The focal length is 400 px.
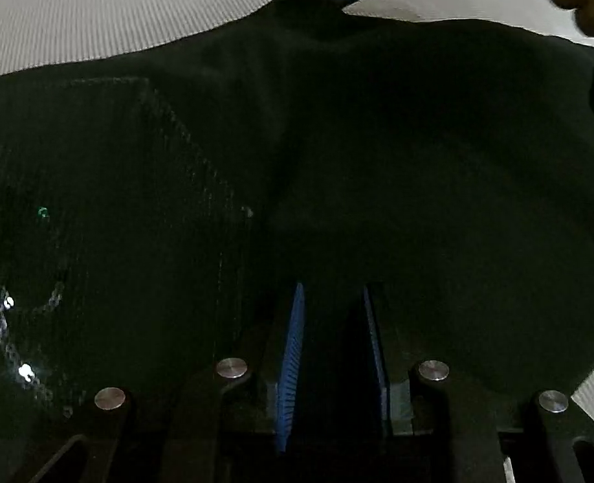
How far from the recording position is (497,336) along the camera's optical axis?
0.431ft

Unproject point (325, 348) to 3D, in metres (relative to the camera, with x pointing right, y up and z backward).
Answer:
(0.008, -0.033, -0.120)

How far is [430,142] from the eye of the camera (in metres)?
0.165

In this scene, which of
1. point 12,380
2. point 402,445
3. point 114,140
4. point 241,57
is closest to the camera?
point 402,445

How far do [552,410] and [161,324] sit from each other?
0.102m

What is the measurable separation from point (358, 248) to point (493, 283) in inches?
2.21

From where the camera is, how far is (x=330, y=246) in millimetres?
138

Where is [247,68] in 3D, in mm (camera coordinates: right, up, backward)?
(-22, 71, -155)

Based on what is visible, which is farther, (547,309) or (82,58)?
(82,58)

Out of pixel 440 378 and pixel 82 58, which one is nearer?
pixel 440 378

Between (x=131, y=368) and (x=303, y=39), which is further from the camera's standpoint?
(x=303, y=39)

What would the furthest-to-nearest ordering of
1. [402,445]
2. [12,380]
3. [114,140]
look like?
[114,140] > [12,380] > [402,445]

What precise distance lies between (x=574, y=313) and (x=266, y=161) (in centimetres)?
14.3

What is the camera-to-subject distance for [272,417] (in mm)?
69

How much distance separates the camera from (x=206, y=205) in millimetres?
128

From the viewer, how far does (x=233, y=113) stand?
14.3 centimetres

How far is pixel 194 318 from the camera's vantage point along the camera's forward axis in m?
0.116

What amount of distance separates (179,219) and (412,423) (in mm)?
90

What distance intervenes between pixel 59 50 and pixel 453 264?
216 mm

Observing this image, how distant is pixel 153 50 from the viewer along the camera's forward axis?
156mm

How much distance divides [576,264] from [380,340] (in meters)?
0.126

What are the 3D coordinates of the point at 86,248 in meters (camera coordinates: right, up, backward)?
(-0.064, -0.004, -0.110)

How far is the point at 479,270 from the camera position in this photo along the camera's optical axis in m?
0.144
